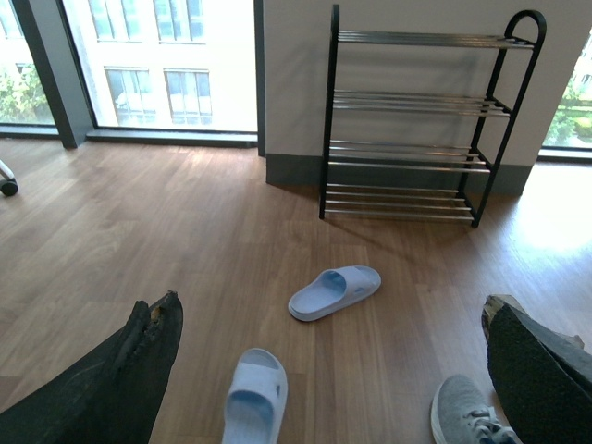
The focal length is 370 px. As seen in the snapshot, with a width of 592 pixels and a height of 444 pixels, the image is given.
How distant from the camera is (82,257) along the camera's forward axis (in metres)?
0.95

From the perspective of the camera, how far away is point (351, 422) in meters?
0.62

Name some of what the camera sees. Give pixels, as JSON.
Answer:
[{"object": "rack", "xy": [421, 116]}]

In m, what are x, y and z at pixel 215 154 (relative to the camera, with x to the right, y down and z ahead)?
(-0.336, -0.309, 1.558)

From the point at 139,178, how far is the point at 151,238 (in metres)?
0.42

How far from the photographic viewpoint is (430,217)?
1.16m

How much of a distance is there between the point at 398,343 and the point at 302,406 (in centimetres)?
23.7

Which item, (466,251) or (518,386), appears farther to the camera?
(466,251)

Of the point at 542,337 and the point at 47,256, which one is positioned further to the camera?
the point at 47,256

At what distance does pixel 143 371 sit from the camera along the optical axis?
79mm

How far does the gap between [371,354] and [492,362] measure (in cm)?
67.4

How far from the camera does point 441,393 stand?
2.089 feet

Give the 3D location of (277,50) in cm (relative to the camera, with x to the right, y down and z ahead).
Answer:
(-5.5, -51.5, 107.1)

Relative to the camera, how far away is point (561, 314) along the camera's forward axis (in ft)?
2.68

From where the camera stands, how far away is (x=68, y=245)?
3.249 ft

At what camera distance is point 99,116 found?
69.39 inches

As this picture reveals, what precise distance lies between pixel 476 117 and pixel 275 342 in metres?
0.95

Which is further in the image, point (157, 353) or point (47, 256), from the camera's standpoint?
point (47, 256)
